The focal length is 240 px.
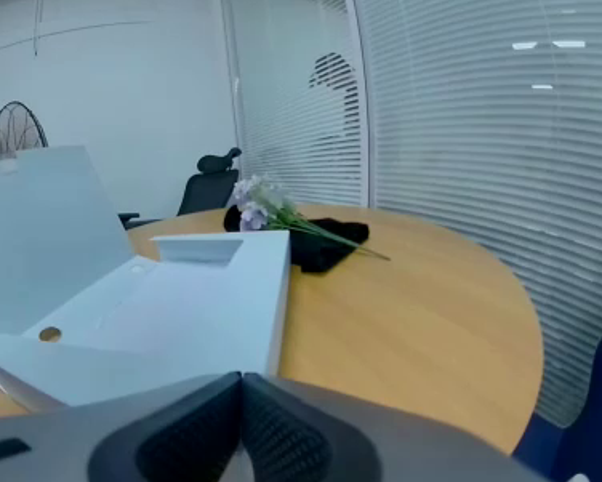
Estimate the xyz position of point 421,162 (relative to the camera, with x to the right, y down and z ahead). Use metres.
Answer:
(0.361, -0.230, 0.689)

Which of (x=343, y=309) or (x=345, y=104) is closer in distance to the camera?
(x=343, y=309)

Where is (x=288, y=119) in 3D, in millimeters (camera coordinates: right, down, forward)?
(-42, -597, 1125)

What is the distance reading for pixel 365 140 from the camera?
2.614 ft

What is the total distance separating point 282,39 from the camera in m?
0.995

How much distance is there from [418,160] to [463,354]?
0.631 metres

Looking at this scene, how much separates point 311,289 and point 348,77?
81.8 cm

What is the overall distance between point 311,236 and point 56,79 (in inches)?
79.88

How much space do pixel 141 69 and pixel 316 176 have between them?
147.1cm

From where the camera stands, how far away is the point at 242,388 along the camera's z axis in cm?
9.3

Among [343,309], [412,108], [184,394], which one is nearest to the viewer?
[184,394]

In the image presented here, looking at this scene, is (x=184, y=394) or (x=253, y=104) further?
(x=253, y=104)

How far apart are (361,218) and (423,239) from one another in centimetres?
21.9

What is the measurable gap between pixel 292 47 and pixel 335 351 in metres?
1.248

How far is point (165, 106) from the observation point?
138.4 centimetres

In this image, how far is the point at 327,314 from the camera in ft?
0.875

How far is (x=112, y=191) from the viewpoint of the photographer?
1.313 metres

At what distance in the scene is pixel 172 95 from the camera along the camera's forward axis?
4.554 feet

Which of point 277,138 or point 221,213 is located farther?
point 277,138

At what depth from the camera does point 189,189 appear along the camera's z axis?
1.475m

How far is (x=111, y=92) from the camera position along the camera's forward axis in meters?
1.174

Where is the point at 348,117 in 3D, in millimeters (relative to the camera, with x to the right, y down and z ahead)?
(183, -447, 847)

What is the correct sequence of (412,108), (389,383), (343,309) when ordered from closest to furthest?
(389,383) < (343,309) < (412,108)
